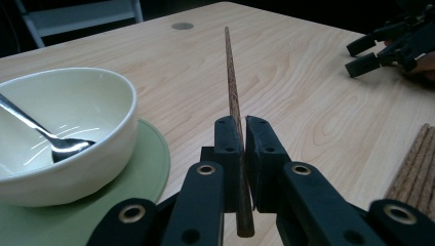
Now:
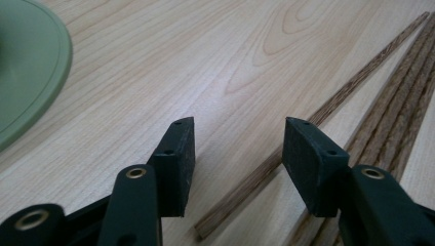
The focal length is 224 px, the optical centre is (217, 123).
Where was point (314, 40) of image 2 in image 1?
[338, 150]
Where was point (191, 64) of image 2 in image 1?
hidden
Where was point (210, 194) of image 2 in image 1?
out of view
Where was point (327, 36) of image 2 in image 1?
[348, 147]
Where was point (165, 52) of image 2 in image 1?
hidden
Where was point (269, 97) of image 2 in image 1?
hidden
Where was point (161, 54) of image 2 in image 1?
hidden
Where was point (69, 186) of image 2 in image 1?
out of view
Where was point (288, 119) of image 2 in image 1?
on the gripper
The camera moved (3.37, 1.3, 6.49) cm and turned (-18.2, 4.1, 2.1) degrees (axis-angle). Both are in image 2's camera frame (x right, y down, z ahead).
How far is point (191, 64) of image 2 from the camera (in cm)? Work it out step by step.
In image 1: hidden, so can't triangulate
Estimated depth ≈ 14.6 cm
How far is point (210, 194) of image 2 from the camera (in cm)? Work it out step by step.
In image 1: out of view, so can't triangulate
Estimated depth ≈ 10.5 cm
